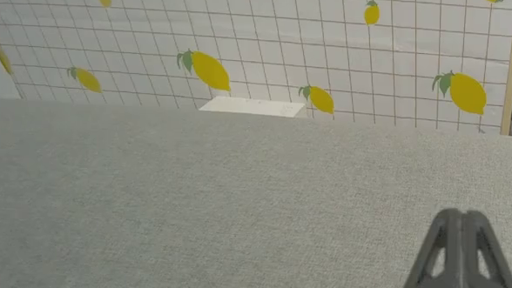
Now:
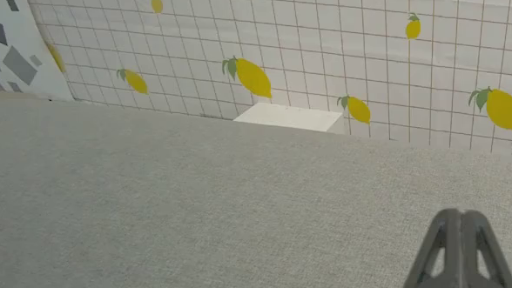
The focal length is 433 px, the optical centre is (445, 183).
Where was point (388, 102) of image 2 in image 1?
[351, 90]
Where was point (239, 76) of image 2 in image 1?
[196, 69]
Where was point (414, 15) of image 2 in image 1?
[371, 0]
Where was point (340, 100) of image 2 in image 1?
[302, 90]
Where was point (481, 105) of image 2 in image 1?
[445, 90]
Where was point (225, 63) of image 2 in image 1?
[180, 57]
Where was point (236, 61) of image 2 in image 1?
[191, 54]
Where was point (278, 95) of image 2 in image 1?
[237, 87]
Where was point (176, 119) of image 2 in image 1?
[122, 108]
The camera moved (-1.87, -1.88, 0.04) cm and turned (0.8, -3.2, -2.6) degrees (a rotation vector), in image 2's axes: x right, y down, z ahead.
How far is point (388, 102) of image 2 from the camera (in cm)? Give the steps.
In image 1: (351, 90)
Lens distortion: small
With the camera's turn undone = (351, 90) rotated by (-0.8, 3.2, 2.6) degrees = (380, 94)
Shift in x = 380 − 388 = -8 px, too small to triangulate
Estimated depth ≈ 99.0 cm
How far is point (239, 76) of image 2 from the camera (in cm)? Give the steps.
In image 1: (196, 69)
Lens distortion: small
With the camera's turn undone = (196, 69) rotated by (-0.8, 3.2, 2.6) degrees = (233, 68)
Shift in y = 68 − 76 = -8 px, too small to triangulate
Estimated depth ≈ 103.0 cm
